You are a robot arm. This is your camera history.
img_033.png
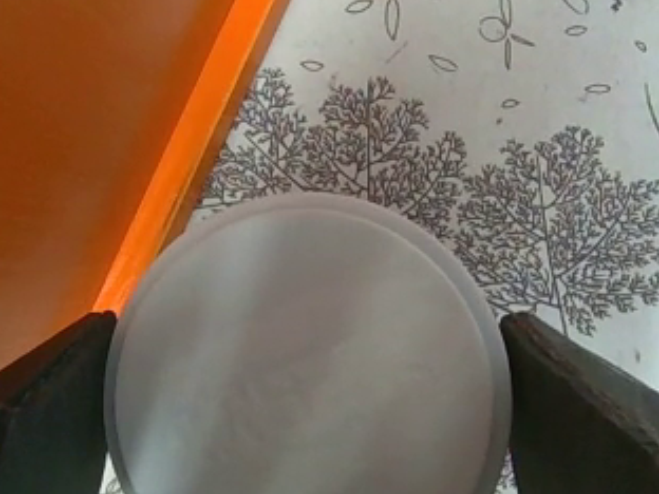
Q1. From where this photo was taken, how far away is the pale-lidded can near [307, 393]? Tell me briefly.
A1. Estimated at 5.1 inches.

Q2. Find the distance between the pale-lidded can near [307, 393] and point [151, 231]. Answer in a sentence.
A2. The distance is about 3.5 inches.

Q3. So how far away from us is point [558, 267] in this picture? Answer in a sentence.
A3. It's roughly 7.9 inches from the lens.

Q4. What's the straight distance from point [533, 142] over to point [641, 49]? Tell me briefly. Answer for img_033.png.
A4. roughly 1.4 inches

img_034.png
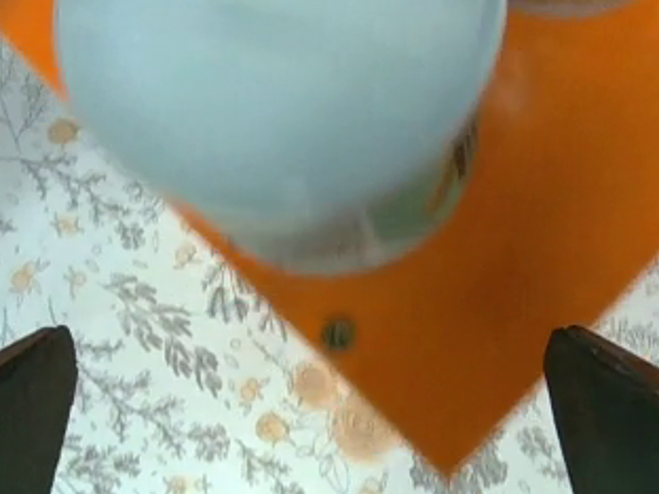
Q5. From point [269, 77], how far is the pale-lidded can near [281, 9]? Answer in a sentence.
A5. The distance is about 0.4 inches.

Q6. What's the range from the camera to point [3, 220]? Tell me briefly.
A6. Somewhere near 22.5 inches.

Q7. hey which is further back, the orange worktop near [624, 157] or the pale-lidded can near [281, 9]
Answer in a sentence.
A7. The orange worktop is the more distant one.

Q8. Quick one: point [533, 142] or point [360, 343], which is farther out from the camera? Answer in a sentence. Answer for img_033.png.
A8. Point [533, 142] lies farther out.

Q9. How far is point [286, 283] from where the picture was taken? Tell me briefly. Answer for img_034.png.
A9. About 7.2 inches.

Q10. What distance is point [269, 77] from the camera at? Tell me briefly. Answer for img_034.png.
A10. Depth: 4.5 inches.

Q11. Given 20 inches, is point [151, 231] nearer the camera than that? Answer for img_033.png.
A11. yes

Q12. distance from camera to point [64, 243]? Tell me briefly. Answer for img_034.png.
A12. 22.1 inches.

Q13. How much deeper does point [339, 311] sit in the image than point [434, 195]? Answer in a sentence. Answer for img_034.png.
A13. Point [339, 311] is farther by 1.2 inches.

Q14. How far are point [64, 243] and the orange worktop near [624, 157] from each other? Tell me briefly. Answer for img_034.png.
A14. Somewhere around 18.0 inches.

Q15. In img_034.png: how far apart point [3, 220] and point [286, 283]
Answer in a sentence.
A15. It's about 17.6 inches.

